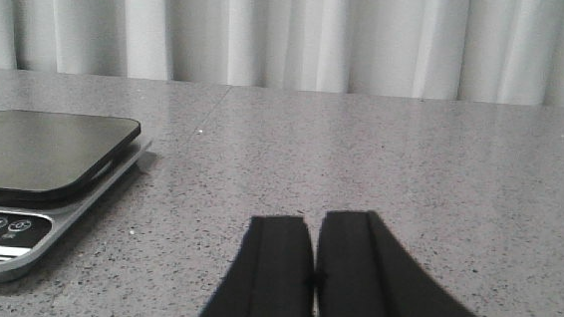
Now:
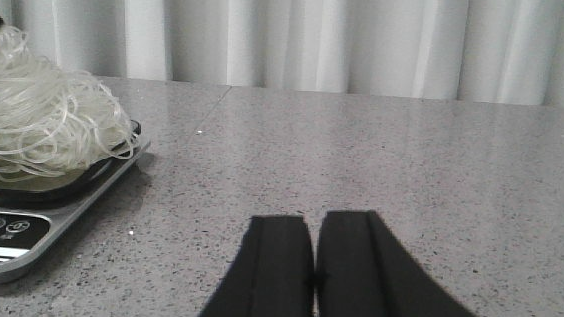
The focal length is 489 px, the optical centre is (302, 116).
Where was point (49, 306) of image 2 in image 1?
[51, 305]
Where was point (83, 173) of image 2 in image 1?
[83, 173]
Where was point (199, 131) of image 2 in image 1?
[200, 130]
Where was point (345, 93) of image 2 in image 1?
[345, 93]
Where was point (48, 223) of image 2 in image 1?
[49, 222]
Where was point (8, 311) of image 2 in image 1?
[10, 310]
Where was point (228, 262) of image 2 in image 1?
[229, 262]
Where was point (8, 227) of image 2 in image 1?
[10, 226]
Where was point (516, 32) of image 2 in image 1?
[516, 33]
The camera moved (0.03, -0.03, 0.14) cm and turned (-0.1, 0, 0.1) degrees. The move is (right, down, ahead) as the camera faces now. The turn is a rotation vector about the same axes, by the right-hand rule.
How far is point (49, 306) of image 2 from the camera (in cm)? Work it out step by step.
In image 1: (51, 305)
Lens distortion: small
With the camera's turn undone = (51, 305) rotated by (0.1, 0, -0.1) degrees = (51, 304)
Disparity in x = 51 − 49 = 2 px, too small to triangulate
Depth ≈ 26.2 cm
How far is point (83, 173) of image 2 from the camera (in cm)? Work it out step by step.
In image 1: (83, 173)
Lens distortion: small
With the camera's turn undone = (83, 173) rotated by (0.1, 0, -0.1) degrees = (83, 173)
Disparity in x = 83 − 83 = 0 px, too small to triangulate
Depth ≈ 33.3 cm
